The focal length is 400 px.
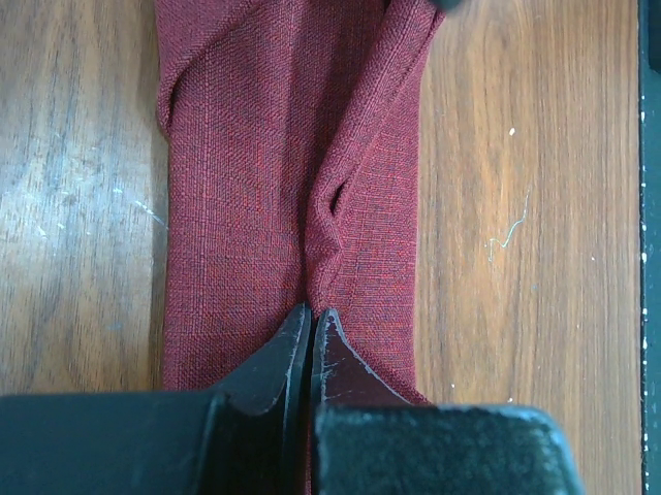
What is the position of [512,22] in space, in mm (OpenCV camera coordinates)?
(105, -137, 238)

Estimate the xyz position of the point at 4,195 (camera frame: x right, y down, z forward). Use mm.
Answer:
(-92, -15, 110)

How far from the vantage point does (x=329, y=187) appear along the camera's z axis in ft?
0.453

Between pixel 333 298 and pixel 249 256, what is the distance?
0.033 meters

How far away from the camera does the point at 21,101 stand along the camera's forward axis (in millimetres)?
113

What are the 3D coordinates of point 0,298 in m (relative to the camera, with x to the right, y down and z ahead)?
(-0.092, 0.013, 0.109)

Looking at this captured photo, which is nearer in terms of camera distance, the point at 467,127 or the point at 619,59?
the point at 467,127

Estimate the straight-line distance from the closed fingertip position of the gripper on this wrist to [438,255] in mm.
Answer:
78

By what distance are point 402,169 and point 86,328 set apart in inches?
4.86

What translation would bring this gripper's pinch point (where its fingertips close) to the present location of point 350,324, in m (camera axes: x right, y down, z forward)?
(0.013, 0.003, 0.000)

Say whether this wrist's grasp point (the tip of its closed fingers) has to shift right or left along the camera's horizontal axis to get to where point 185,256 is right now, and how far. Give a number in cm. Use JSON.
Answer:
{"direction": "left", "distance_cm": 3.9}

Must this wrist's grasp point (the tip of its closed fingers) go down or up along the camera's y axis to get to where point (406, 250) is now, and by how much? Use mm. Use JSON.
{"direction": "up", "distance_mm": 25}

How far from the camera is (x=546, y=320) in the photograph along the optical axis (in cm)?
24.1

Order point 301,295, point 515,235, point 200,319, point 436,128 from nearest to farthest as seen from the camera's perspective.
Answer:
point 200,319
point 301,295
point 436,128
point 515,235

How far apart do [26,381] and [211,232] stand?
0.065 metres

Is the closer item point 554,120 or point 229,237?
point 229,237

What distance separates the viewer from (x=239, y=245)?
0.132 metres

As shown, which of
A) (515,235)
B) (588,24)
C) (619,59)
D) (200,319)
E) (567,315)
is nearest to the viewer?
(200,319)

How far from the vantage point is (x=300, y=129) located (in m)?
0.148

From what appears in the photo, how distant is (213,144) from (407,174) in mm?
77

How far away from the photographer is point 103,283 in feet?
0.400

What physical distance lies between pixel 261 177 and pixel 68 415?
11.3 centimetres

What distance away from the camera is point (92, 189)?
0.398ft

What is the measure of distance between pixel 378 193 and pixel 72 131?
0.339 ft

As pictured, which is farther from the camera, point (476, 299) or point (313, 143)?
point (476, 299)

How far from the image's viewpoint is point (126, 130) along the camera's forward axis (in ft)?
0.417

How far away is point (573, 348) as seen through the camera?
255mm
